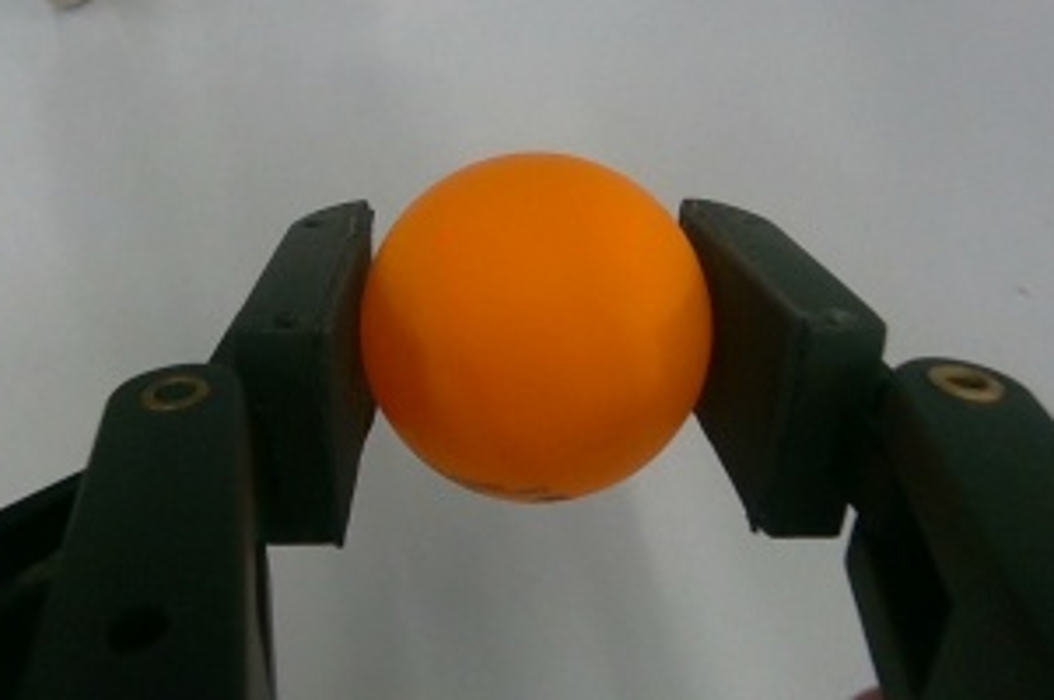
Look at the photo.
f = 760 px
Operator: How wide does the orange ball at 537,302 measure in inches? Answer in JSON.
Robot: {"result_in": 1.6}
